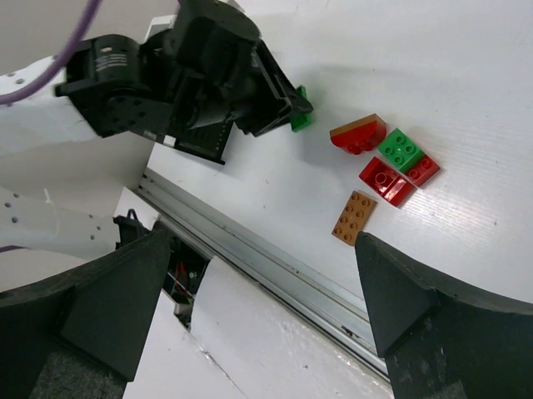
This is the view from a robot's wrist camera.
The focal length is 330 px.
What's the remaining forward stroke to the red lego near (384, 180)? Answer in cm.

18cm

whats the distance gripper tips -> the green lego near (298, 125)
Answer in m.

0.34m

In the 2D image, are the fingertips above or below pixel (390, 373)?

Above

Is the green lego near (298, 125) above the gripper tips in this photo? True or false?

True

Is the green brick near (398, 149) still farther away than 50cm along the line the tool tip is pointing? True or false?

False

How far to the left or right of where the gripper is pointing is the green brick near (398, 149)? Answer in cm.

Right: 14cm

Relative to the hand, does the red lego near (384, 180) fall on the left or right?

Right

